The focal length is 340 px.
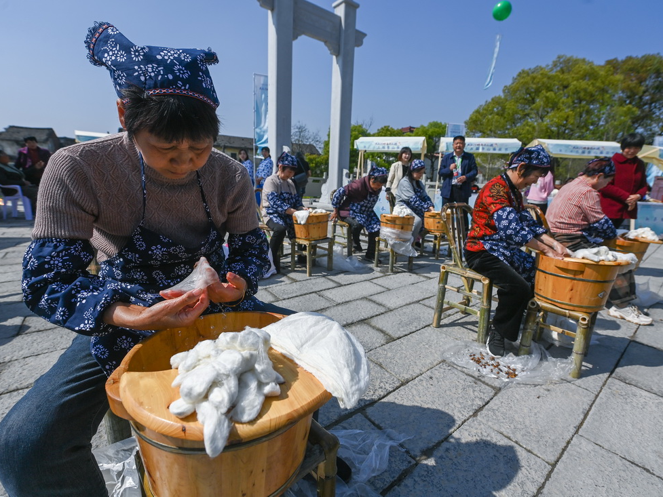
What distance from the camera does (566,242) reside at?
3714 millimetres

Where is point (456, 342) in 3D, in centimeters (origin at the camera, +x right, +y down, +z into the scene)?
(116, 88, 312)

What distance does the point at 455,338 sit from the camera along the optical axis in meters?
3.26

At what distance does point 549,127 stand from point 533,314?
23.6 meters

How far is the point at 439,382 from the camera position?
2.54 meters

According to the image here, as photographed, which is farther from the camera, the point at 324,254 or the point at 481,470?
the point at 324,254

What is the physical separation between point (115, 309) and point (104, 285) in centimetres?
16

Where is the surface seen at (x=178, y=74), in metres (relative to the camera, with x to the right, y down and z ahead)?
(-0.48, -0.55, 1.10)

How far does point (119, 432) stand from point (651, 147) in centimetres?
1470

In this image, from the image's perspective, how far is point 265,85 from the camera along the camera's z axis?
1169 cm

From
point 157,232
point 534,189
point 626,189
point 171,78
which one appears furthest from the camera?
point 534,189

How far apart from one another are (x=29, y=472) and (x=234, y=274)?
0.84 meters

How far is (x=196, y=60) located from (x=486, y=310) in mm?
2875

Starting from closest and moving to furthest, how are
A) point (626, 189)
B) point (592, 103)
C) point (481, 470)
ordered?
1. point (481, 470)
2. point (626, 189)
3. point (592, 103)

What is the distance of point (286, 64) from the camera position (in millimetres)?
11215

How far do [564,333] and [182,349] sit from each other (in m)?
2.84

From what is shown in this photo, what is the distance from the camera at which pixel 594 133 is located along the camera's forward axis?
19.9 m

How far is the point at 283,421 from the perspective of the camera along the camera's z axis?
0.80 m

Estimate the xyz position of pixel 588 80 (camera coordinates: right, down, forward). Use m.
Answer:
(15.98, -10.47, 20.52)

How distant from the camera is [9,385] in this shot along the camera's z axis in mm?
2408

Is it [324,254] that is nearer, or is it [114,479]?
[114,479]

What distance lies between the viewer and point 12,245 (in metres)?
6.50
